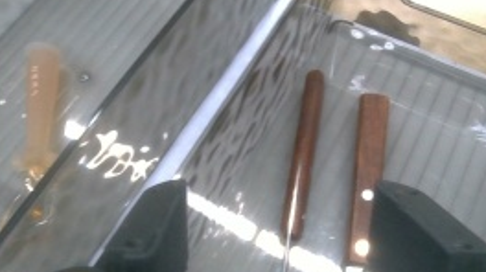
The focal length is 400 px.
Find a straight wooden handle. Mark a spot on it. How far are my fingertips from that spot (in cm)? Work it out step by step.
Where the fingertips would meet: pixel (274, 205), depth: about 11.2 cm
Straight wooden handle: pixel (374, 103), depth: about 22.8 cm
Forward = object depth - fingertip depth = 22.8 - 11.2 = 11.6 cm
Right of the fingertips: about 6.7 cm
Down from the fingertips: about -5.1 cm
Total distance = sqrt(forward^2 + right^2 + down^2) = sqrt(11.6^2 + 6.7^2 + (-5.1)^2) = 14.3 cm
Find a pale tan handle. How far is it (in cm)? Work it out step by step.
Location: (43, 57)
Edges: (26, 110), (55, 112)
Apparent span = sqrt((55 - 26)^2 + (112 - 110)^2) = 29 px
Actual span: about 1.7 cm
Distance from the camera = focal length * actual span / apparent span = 400 * 1.7 / 29 = 23.4 cm
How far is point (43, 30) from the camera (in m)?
0.27
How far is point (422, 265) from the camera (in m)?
0.08
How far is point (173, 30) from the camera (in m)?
0.18
